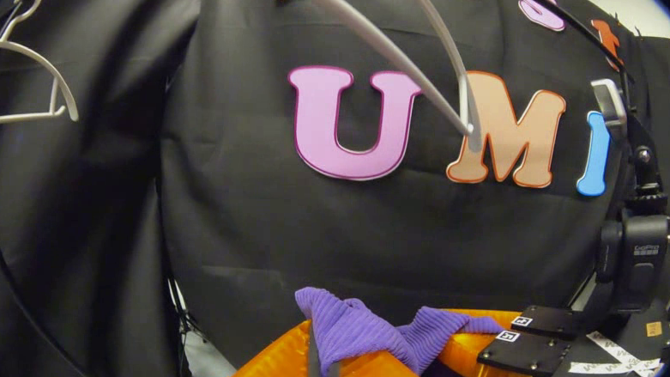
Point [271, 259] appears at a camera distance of 634 mm.
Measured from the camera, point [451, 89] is 540 mm away.
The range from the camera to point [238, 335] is 644 mm.
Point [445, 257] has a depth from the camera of 619 mm.
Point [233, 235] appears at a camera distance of 636 mm.
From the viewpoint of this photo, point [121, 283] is 520 mm away.
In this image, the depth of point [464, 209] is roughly 598 mm.
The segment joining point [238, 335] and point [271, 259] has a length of 302 mm.
